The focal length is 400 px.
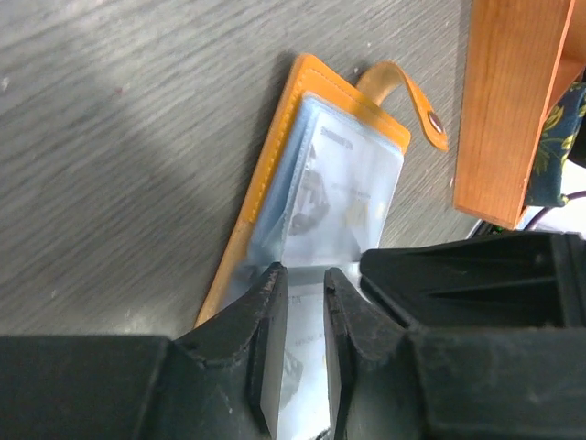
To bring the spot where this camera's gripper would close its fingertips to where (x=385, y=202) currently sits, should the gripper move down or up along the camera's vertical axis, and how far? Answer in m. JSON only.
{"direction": "up", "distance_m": 0.027}

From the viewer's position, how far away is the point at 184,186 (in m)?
0.118

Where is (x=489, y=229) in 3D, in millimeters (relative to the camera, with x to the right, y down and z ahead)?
(203, 10, 399)

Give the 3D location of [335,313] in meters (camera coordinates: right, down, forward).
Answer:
(0.010, 0.022, 0.092)

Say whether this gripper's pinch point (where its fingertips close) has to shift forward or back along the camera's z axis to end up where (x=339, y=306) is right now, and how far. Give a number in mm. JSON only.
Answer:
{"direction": "back", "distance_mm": 53}

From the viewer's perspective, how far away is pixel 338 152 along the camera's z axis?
14.5 centimetres

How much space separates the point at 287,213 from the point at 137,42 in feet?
0.221

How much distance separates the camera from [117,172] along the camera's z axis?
101mm

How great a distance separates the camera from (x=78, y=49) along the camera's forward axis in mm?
85

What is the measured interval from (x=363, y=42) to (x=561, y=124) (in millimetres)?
154

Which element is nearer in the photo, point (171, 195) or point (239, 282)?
point (171, 195)

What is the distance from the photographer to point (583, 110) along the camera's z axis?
263 mm

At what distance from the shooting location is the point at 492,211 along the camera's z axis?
0.285 metres

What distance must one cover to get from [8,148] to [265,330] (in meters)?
0.065

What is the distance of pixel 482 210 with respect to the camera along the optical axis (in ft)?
0.957

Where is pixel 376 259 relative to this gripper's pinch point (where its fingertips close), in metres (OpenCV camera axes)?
(0.033, -0.001, 0.025)

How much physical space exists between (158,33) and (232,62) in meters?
0.023

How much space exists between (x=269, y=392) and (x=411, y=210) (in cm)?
18.9

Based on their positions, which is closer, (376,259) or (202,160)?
(202,160)

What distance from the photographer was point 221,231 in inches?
5.32

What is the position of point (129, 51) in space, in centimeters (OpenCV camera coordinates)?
(-3.8, -3.9, 9.3)

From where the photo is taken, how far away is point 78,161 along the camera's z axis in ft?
0.306

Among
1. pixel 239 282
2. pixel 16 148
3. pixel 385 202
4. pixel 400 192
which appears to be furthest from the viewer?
pixel 400 192

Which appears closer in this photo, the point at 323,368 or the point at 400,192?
the point at 323,368

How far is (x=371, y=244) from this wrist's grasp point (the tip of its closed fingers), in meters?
0.054

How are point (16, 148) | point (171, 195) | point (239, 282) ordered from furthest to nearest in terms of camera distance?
point (239, 282)
point (171, 195)
point (16, 148)

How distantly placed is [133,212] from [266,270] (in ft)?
0.147
